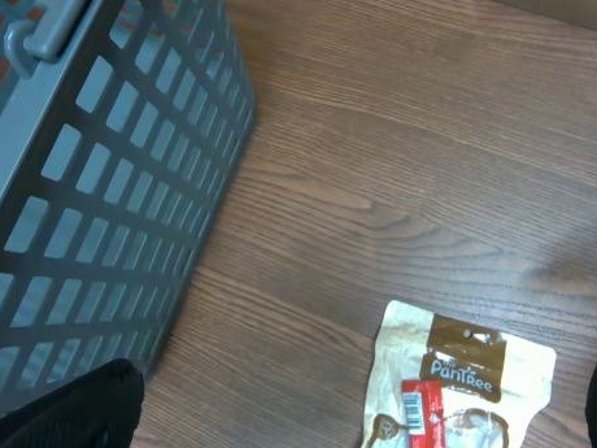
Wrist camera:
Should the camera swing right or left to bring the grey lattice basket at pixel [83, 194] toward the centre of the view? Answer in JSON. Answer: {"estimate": "left"}
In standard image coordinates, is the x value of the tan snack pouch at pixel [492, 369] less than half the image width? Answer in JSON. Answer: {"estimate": "no"}
